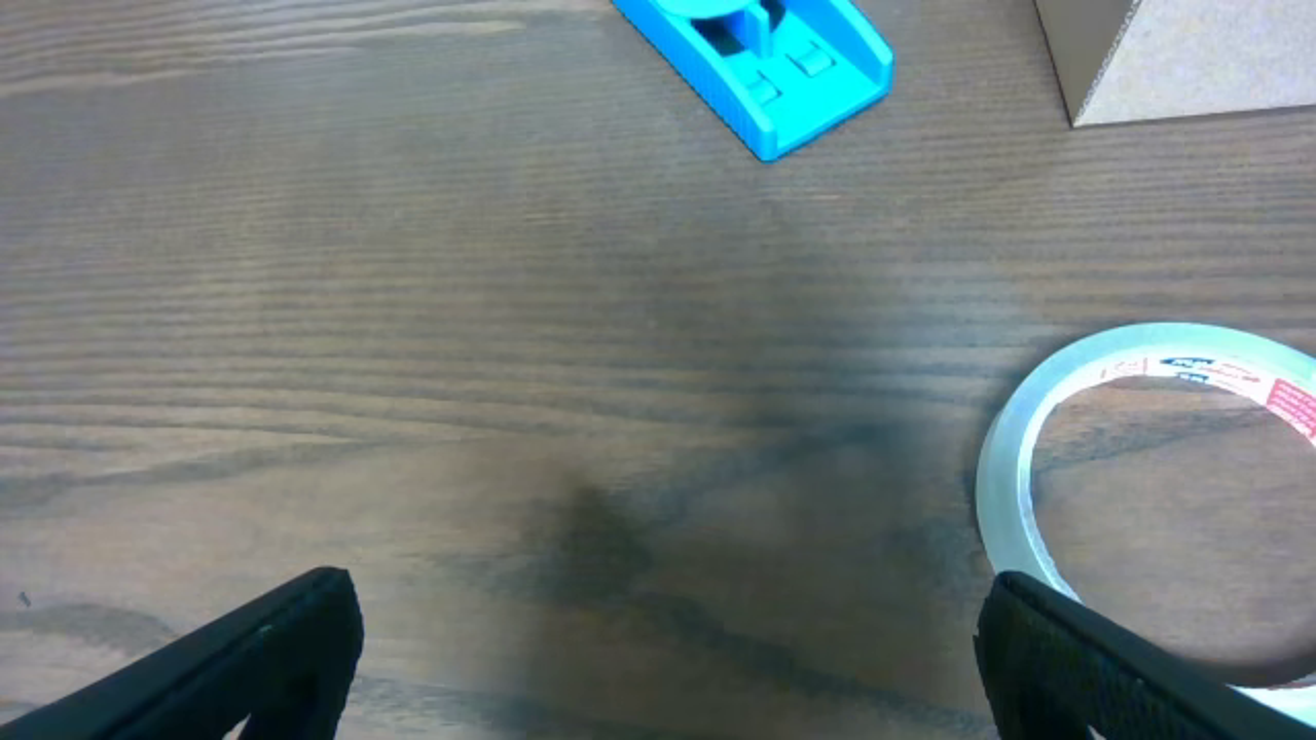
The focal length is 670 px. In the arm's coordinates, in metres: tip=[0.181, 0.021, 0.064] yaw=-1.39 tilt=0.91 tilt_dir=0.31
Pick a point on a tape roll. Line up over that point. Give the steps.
Tape roll: at (1214, 356)
Where the gripper would land: (707, 640)
Gap right in the picture ≈ 0.128 m
Gap up in the picture ≈ 0.064 m
Picture right, in the arm's axes = (cos(yaw), sin(yaw)) = (cos(-1.39), sin(-1.39)) = (0.180, -0.984)
Picture up, in the arm's axes = (-sin(yaw), cos(yaw)) = (0.984, 0.180)
Move = gap right × picture right + gap up × picture up = 0.128 × (0.180, -0.984) + 0.064 × (0.984, 0.180) = (0.086, -0.114) m
Goal = tip + move = (0.181, 0.021) + (0.086, -0.114) = (0.267, -0.093) m
Length of the move = √(0.086² + (-0.114)²) = 0.143 m
Already lined up (within 0.02 m)? 0.143 ≥ 0.02, so no
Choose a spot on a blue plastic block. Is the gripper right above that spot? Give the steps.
Blue plastic block: at (788, 60)
Where the gripper would land: (707, 640)
Gap right in the picture ≈ 0.032 m
Gap up in the picture ≈ 0.184 m
Picture right, in the arm's axes = (cos(yaw), sin(yaw)) = (cos(-1.39), sin(-1.39)) = (0.180, -0.984)
Picture up, in the arm's axes = (-sin(yaw), cos(yaw)) = (0.984, 0.180)
Move = gap right × picture right + gap up × picture up = 0.032 × (0.180, -0.984) + 0.184 × (0.984, 0.180) = (0.187, 0.002) m
Goal = tip + move = (0.181, 0.021) + (0.187, 0.002) = (0.368, 0.023) m
Length of the move = √(0.187² + 0.002²) = 0.187 m
Lined up (within 0.02 m)? 0.187 ≥ 0.02, so no
